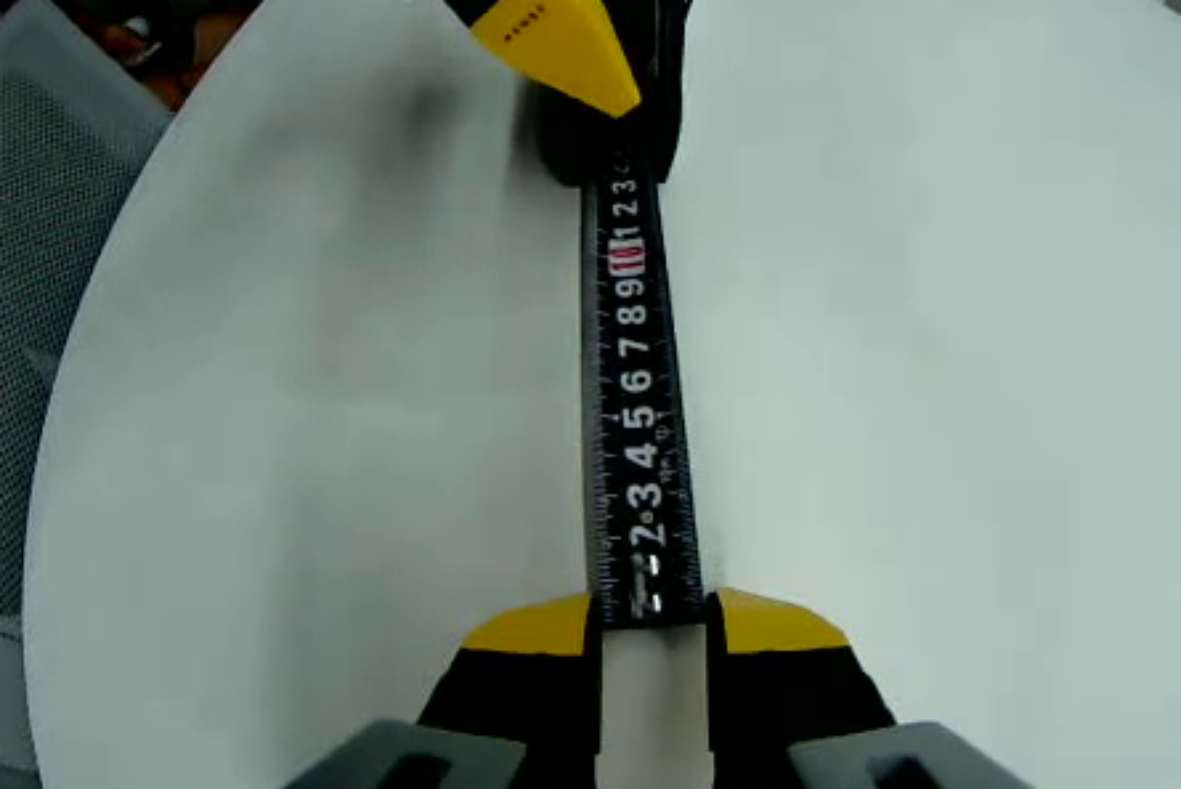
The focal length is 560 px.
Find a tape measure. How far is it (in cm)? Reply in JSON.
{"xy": [643, 543], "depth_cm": 11.7}
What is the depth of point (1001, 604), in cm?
12.2
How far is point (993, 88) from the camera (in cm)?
23.7
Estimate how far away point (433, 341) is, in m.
0.159
